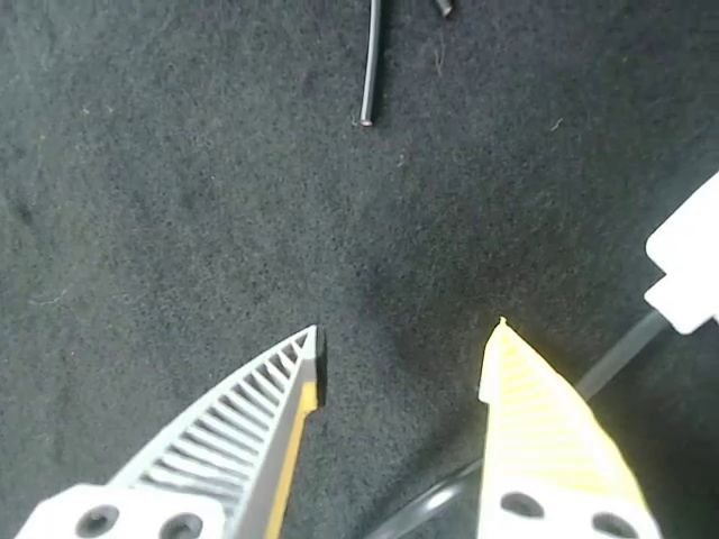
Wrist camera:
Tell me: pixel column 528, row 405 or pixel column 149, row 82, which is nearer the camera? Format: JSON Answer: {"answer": "pixel column 528, row 405"}
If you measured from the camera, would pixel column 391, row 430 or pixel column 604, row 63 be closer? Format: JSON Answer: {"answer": "pixel column 604, row 63"}
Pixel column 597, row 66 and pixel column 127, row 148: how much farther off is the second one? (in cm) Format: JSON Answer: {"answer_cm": 3.7}
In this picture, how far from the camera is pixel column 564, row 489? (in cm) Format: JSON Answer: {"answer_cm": 7.5}
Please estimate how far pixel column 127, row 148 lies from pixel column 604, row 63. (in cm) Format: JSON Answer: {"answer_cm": 13.3}
